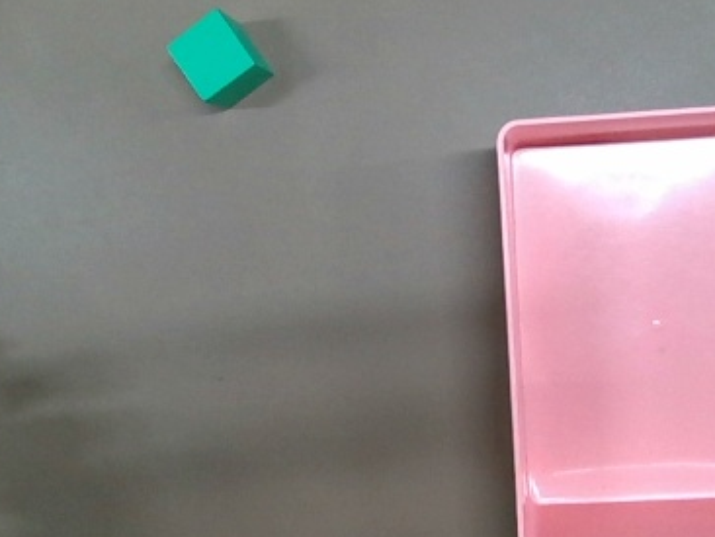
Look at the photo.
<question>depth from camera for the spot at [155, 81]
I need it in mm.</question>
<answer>646 millimetres</answer>
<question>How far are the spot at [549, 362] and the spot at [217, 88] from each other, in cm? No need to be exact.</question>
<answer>34 centimetres</answer>
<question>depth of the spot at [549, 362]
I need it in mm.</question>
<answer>610 millimetres</answer>
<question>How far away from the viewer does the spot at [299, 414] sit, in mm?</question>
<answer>653 millimetres</answer>
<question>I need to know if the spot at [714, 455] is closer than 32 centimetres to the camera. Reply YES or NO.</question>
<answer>NO</answer>
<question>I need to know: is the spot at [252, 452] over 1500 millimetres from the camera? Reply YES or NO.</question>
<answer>NO</answer>
